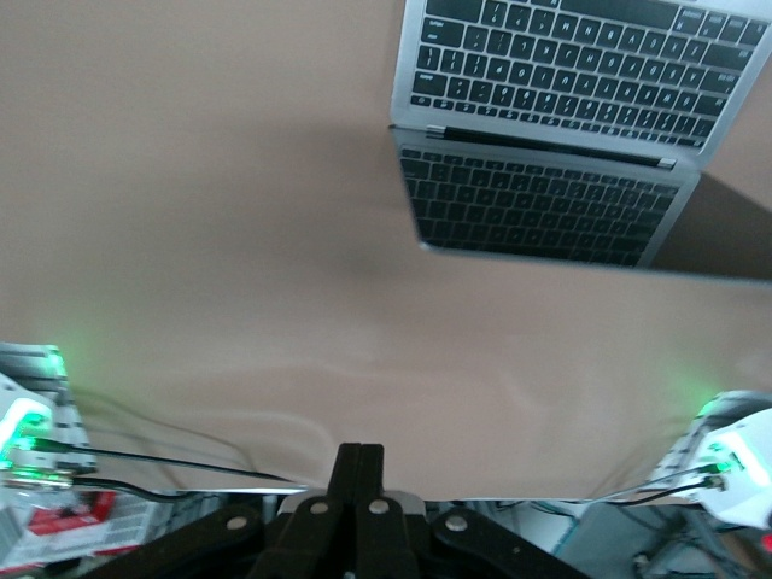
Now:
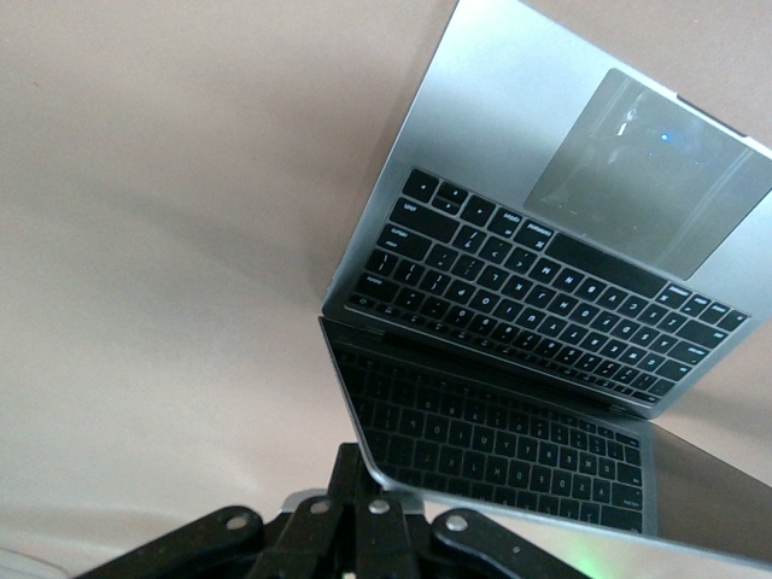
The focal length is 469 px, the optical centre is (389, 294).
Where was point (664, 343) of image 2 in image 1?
[692, 76]
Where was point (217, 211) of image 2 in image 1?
[293, 47]
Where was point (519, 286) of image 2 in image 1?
[546, 49]
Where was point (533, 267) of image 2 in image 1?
[554, 26]
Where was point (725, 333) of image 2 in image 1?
[750, 50]
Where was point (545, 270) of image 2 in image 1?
[565, 26]
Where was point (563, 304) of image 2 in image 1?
[589, 58]
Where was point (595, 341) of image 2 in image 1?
[627, 91]
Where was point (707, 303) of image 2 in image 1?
[723, 20]
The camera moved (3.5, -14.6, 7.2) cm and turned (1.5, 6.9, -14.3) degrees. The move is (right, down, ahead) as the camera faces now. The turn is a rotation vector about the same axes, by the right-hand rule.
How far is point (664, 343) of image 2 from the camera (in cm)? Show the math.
Same point in image 1: (692, 76)
Lens distortion: small
Without the rotation = (692, 76) rotated by (-1.5, -6.9, 14.3) degrees = (654, 173)
Parallax in y = 173 - 343 = -170 px
Pixels from centre = 173 - 294 = -121 px
Depth = (focal length * move down - pixels from centre * move ahead) / parallax = (469 * (-14.6) - (-121) * 7.2) / (-170) = (-6847.4 - (-871.2)) / (-170) = -5976.2 / (-170) = 35.2 cm
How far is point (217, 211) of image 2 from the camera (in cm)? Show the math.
Same point in image 1: (293, 47)
Lens distortion: small
Without the rotation = (293, 47) rotated by (-1.5, -6.9, 14.3) degrees = (299, 34)
Parallax in y = 34 - 211 = -177 px
Pixels from centre = 34 - 294 = -260 px
Depth = (focal length * move down - pixels from centre * move ahead) / parallax = (469 * (-14.6) - (-260) * 7.2) / (-177) = (-6847.4 - (-1872)) / (-177) = -4975.4 / (-177) = 28.1 cm
